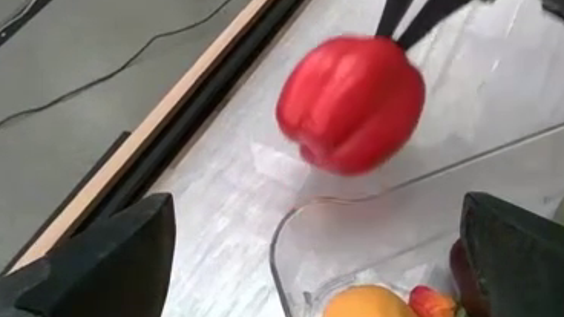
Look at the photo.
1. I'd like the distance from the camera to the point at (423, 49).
0.440 m
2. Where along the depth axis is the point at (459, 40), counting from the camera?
0.443 m
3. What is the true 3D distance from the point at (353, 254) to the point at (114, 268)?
0.285 m
